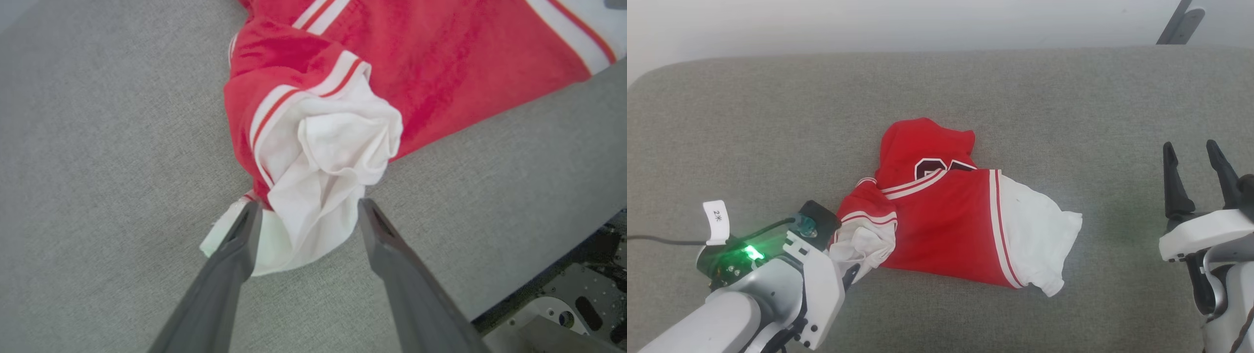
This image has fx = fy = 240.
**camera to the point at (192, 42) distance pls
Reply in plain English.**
The depth of the point at (192, 42) is 18.9 centimeters.

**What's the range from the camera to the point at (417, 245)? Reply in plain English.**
Measured from the camera, the point at (417, 245) is 17.1 centimeters away.

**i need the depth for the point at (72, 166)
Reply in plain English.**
The range from the camera to the point at (72, 166) is 19.1 centimeters.

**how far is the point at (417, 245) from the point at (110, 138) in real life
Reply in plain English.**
As the crow flies, the point at (110, 138) to the point at (417, 245) is 25.1 centimeters.

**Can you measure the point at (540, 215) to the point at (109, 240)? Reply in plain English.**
The point at (540, 215) and the point at (109, 240) sit about 32.4 centimeters from each other.

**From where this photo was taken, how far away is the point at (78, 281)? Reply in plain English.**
The image puts the point at (78, 281) at a depth of 18.0 centimeters.

